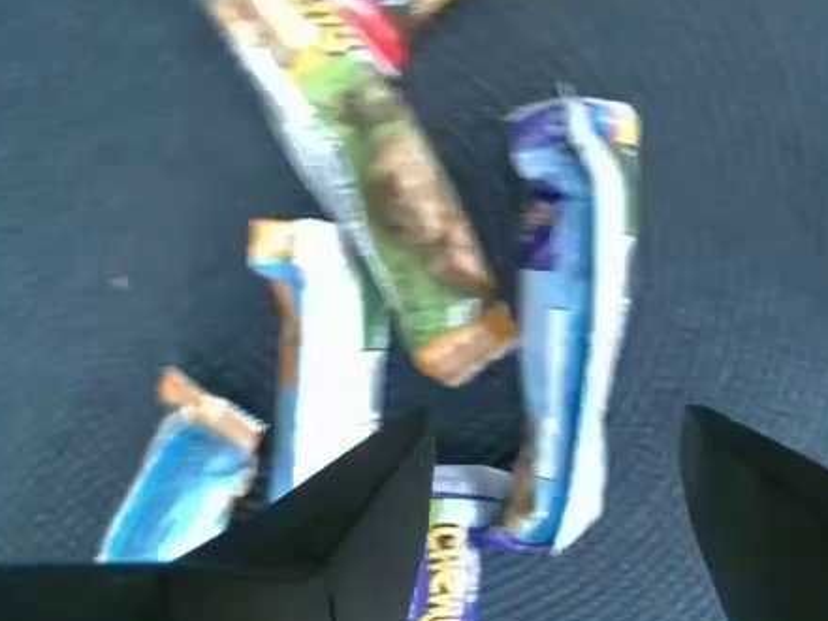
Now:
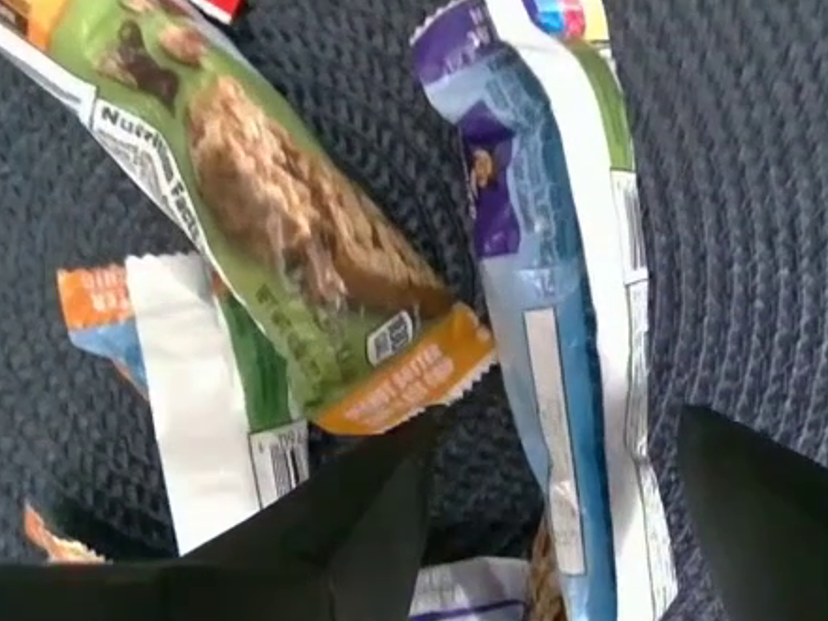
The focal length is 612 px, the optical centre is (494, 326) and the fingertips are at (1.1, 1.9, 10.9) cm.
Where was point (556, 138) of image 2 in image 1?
[592, 208]
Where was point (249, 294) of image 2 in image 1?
[388, 265]
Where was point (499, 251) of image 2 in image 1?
[540, 267]
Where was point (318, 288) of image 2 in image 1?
[434, 272]
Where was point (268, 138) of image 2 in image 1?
[425, 171]
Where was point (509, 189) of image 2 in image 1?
[557, 231]
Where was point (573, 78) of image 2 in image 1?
[610, 172]
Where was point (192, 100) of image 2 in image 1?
[381, 137]
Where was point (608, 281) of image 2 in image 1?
[607, 303]
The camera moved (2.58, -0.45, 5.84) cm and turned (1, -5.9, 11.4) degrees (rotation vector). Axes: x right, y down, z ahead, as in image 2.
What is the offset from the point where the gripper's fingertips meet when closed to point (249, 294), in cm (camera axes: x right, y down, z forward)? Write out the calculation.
In image 1: (388, 265)
Lens distortion: small
With the camera's turn undone = (388, 265) rotated by (-1, 5.9, -11.4) degrees = (443, 292)
Disparity in x = 443 - 249 = 194 px
Pixels from centre = 443 - 494 = -51 px
Depth = (focal length × move right - pixels from centre × move ahead) / disparity = (612 × 2.58 - (-51) × 5.84) / 194 = (1578.96 - (-297.84)) / 194 = 1876.8 / 194 = 9.7 cm
Right of the camera = (x - centre x) × depth / focal length = (249 - 494) × 9.7 / 612 = -3.9 cm
Down from the camera = (y - centre y) × depth / focal length = (294 - 326) × 9.7 / 612 = -0.5 cm
From the fingertips = (right, down, depth) - fingertips = (-3.9, -0.5, 9.7) - (1.1, 1.9, 10.9) = (-5.0, -2.4, -1.2) cm
Would closing now pinch that exact spot? no
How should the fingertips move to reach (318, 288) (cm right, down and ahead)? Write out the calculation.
In image 1: (434, 272)
Lens distortion: small
With the camera's turn undone = (434, 272) rotated by (-1, 5.9, -11.4) degrees = (488, 290)
Disparity in x = 488 - 318 = 170 px
Pixels from centre = 488 - 494 = -6 px
Depth = (focal length × move right - pixels from centre × move ahead) / disparity = (612 × 2.58 - (-6) × 5.84) / 170 = (1578.96 - (-35.04)) / 170 = 1614 / 170 = 9.5 cm
Right of the camera = (x - centre x) × depth / focal length = (318 - 494) × 9.5 / 612 = -2.7 cm
Down from the camera = (y - centre y) × depth / focal length = (288 - 326) × 9.5 / 612 = -0.6 cm
From the fingertips = (right, down, depth) - fingertips = (-2.7, -0.6, 9.5) - (1.1, 1.9, 10.9) = (-3.8, -2.5, -1.4) cm
Would closing now pinch that exact spot? no
